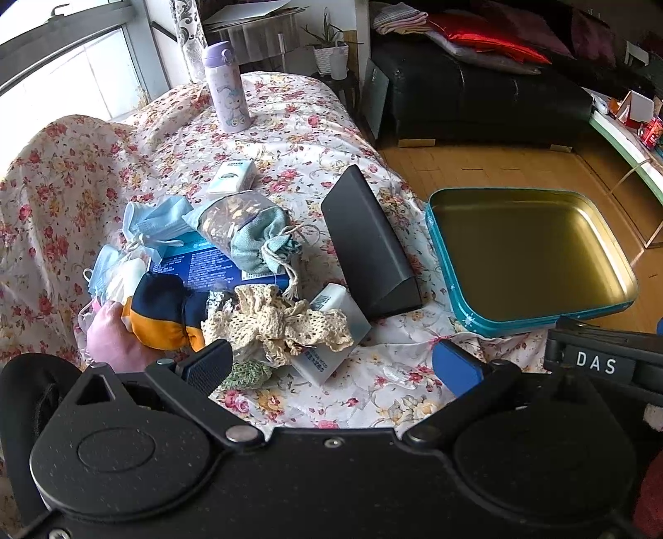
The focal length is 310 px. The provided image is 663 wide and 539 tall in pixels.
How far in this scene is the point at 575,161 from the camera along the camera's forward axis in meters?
1.04

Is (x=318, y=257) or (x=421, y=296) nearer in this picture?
(x=421, y=296)

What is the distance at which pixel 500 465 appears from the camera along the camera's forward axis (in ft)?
0.15

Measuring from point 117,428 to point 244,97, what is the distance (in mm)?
576

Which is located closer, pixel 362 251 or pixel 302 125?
pixel 362 251

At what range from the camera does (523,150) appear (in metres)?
1.07

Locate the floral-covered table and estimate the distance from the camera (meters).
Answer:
(290, 137), 0.483 meters

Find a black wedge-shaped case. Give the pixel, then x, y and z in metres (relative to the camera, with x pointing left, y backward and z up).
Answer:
(369, 245), at (-0.031, -0.276, 0.023)

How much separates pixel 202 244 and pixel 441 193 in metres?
0.29

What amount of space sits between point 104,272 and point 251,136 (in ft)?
1.12

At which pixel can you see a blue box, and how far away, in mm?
(207, 265), 260 mm

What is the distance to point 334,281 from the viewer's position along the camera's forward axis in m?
0.31

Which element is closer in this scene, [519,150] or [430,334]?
[430,334]

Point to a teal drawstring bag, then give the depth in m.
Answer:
(249,232), 0.222 m

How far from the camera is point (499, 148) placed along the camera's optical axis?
107.8 centimetres

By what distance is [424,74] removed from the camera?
0.83 m

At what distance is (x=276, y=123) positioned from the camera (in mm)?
518

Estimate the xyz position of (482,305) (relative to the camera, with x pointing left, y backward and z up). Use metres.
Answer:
(-0.156, -0.298, -0.037)

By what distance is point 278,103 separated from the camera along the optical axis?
570mm

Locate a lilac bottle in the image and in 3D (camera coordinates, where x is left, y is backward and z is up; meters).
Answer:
[226,87], at (0.190, -0.448, 0.320)

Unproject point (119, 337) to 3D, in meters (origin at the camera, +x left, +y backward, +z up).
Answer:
(0.167, -0.193, -0.052)

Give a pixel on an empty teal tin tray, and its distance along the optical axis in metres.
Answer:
(456, 282), 0.279 metres

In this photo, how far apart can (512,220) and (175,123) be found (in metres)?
0.68
